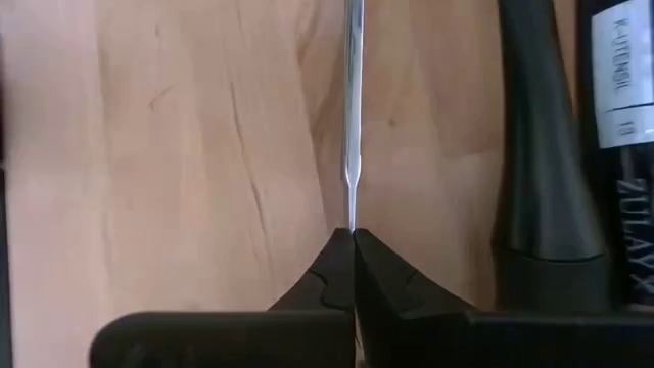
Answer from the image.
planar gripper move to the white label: Right by 3 inches / up by 2 inches
